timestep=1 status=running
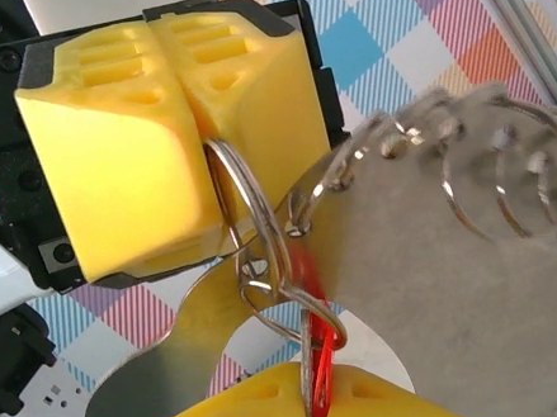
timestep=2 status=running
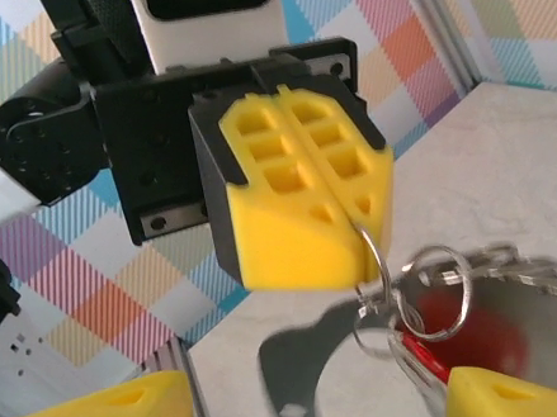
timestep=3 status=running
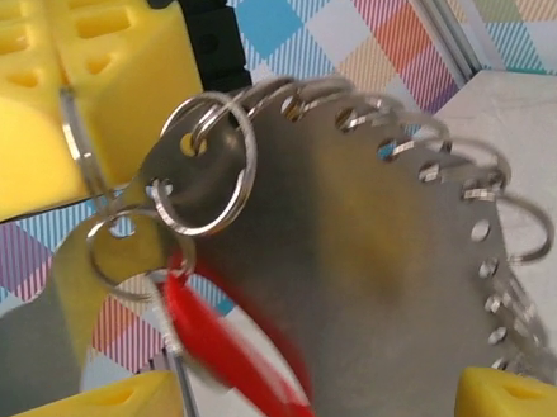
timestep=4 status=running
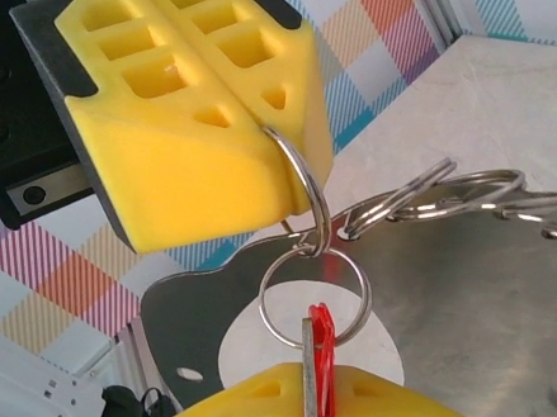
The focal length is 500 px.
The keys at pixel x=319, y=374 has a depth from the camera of 3.0 in.
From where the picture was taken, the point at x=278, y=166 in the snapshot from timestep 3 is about 3.7 in away.
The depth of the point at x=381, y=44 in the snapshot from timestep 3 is 33.2 in.
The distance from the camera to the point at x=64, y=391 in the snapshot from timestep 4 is 19.8 in.
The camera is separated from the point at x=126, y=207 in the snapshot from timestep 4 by 3.7 in.
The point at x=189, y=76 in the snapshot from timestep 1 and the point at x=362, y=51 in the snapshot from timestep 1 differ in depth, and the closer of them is the point at x=189, y=76 in the snapshot from timestep 1.
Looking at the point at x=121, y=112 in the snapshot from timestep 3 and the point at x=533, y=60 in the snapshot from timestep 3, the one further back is the point at x=533, y=60 in the snapshot from timestep 3.
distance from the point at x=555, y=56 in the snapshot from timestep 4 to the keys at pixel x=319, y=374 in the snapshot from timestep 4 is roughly 29.5 in
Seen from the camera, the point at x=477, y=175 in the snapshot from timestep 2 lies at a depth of 28.0 in.
